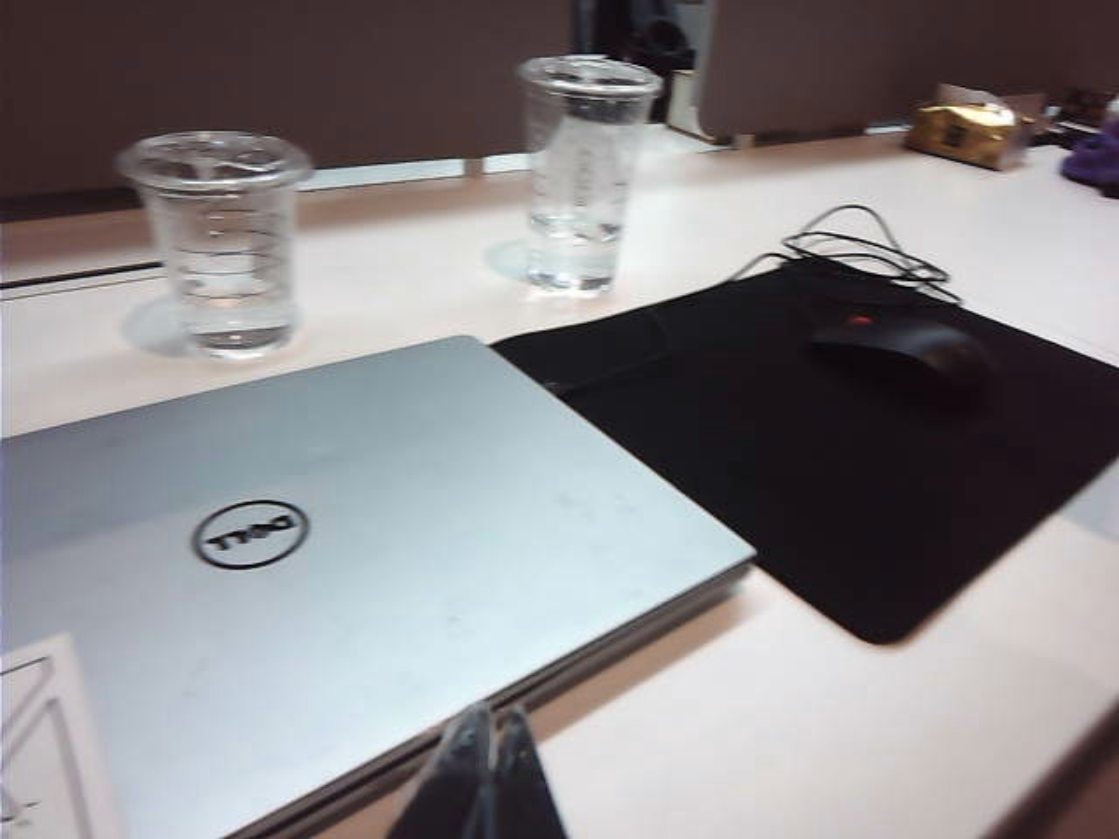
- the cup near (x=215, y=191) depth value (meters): 0.404
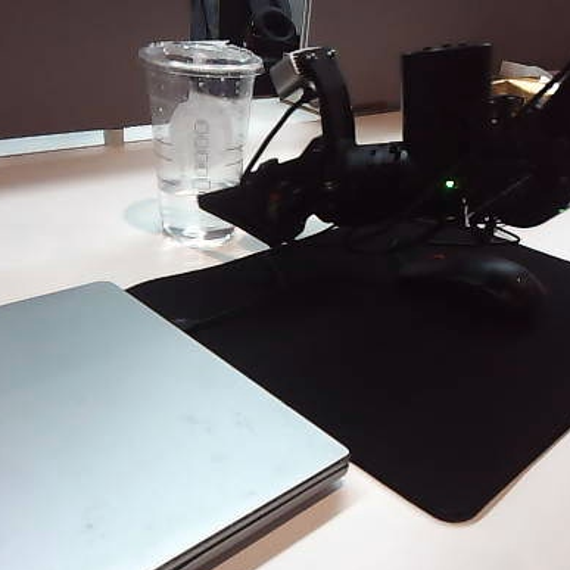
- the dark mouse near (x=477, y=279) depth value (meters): 0.496
